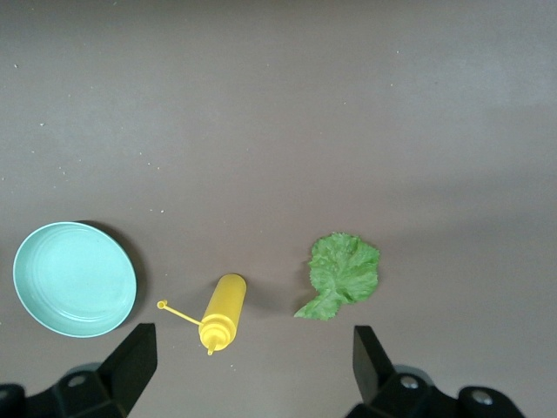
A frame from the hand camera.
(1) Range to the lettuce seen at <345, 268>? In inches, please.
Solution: approximately 21.2 in
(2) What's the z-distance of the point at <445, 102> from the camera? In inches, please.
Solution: approximately 19.5 in
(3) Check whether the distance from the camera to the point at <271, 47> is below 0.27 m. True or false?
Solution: false
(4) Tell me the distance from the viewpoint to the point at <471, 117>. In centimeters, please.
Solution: approximately 49.7 cm
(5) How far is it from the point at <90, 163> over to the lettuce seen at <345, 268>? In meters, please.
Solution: approximately 0.435 m
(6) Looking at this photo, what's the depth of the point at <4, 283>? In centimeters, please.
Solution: approximately 56.9 cm
